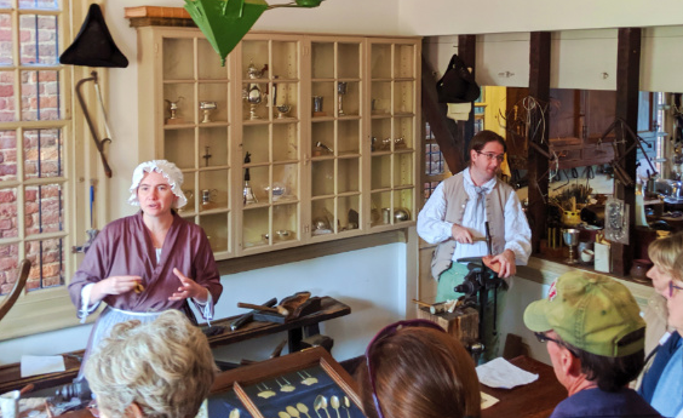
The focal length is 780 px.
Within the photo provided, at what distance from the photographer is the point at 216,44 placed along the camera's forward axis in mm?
2801

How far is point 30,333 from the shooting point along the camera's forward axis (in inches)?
184

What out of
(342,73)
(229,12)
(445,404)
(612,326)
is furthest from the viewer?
(342,73)

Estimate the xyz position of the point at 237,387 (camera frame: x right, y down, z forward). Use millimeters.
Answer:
(-382, 659, 2959)

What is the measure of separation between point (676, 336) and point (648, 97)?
4.76 metres

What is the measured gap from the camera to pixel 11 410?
11.1 feet

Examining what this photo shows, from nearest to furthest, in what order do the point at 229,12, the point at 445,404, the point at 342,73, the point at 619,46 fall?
the point at 445,404 < the point at 229,12 < the point at 619,46 < the point at 342,73

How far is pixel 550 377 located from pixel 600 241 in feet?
6.68

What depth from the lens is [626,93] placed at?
4726 mm

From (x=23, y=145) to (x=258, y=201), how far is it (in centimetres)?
153

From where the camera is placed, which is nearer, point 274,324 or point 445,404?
point 445,404

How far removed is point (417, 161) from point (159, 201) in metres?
2.74

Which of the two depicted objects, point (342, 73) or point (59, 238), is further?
point (342, 73)

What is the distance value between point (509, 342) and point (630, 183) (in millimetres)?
1533

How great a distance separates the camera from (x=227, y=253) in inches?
205

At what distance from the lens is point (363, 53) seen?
5.66 metres

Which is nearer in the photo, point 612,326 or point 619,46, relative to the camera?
point 612,326

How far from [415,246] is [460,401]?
468 cm

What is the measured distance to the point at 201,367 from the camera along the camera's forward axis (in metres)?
2.08

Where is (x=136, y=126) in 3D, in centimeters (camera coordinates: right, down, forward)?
(-126, -51, 487)

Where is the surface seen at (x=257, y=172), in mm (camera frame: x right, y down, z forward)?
(-580, -252, 5437)

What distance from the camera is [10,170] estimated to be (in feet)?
14.8

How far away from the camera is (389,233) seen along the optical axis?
6.20 metres
